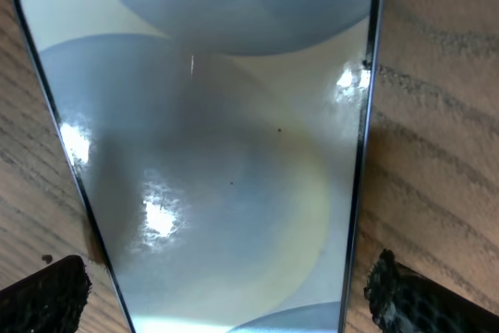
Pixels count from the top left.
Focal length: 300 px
Question: What lateral and vertical jog brings the TCP onto the line toward the phone, in centimeters? Count right and down as positive.
Answer: (-0.5, -5.6)

